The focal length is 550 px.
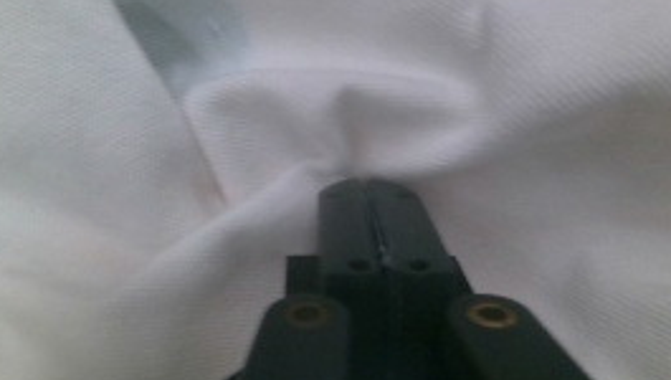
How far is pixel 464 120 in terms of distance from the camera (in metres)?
0.11

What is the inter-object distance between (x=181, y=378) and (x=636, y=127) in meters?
0.11

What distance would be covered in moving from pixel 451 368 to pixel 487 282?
0.178ft

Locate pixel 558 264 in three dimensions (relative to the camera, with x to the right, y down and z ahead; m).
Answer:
(0.046, 0.015, 0.114)

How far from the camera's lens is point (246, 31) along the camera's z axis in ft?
0.41

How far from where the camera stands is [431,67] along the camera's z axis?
113 mm

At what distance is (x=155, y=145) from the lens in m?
0.13

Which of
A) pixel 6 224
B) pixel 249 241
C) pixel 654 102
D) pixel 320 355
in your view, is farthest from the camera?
pixel 6 224

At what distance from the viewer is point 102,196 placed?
0.14m

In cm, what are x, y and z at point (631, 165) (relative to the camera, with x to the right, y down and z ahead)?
(5.3, -0.4, 10.0)

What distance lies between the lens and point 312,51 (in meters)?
0.12

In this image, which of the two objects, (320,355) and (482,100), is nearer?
(320,355)

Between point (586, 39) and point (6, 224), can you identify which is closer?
point (586, 39)

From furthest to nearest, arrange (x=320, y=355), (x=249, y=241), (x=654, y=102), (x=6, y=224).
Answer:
1. (x=6, y=224)
2. (x=249, y=241)
3. (x=654, y=102)
4. (x=320, y=355)

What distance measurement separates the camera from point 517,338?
69 mm

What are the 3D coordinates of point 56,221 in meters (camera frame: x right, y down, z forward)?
(-0.076, 0.009, 0.146)

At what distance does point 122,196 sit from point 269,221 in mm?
43

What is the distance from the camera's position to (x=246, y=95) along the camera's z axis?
0.12 metres

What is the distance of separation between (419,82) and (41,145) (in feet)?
0.31

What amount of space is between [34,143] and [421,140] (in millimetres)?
97

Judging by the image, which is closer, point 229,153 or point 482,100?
point 482,100

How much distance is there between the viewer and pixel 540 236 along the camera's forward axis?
115 mm

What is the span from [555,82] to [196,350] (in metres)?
0.10
